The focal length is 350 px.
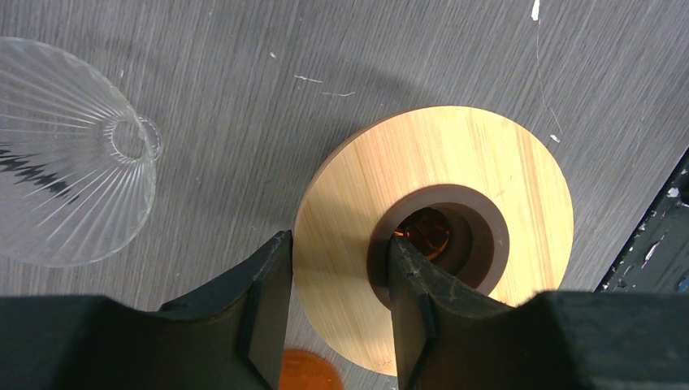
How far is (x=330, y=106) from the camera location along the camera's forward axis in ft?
0.731

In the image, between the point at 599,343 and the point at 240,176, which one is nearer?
the point at 599,343

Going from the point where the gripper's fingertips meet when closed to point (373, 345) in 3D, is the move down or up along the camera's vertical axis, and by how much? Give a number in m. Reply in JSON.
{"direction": "down", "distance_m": 0.047}

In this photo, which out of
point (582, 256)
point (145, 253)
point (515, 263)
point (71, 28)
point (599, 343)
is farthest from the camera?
point (582, 256)

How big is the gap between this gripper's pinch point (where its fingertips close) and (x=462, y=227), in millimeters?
56

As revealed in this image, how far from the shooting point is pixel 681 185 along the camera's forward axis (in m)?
0.255

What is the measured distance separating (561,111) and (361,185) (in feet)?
0.590

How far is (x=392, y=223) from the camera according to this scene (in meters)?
0.138

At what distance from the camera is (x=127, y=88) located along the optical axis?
0.211 metres

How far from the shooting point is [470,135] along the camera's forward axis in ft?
0.432

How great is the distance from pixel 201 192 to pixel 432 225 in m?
0.155

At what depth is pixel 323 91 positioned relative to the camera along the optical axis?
22.0 centimetres

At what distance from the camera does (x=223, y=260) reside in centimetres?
24.9

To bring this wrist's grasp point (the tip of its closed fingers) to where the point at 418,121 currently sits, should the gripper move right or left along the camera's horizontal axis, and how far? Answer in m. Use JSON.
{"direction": "right", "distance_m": 0.030}

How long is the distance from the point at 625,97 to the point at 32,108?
37.8cm

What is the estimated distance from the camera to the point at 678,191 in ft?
0.843

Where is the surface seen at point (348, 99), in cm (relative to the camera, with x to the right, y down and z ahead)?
(0.2, -6.2, 22.2)

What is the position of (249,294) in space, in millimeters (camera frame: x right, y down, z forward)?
(-22, 23, 83)

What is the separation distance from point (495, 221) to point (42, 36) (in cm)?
26.3

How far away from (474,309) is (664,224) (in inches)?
11.56

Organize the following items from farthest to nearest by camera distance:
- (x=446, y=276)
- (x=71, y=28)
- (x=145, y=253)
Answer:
(x=145, y=253), (x=71, y=28), (x=446, y=276)

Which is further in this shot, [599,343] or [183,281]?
[183,281]

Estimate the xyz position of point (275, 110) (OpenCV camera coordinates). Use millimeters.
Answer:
(-43, -55, 221)

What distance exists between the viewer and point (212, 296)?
0.258 feet

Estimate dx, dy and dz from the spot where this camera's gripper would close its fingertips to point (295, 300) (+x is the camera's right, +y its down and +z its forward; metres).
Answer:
(-0.034, 0.059, 0.113)

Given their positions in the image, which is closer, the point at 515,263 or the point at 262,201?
the point at 515,263

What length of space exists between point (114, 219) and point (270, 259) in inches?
6.05
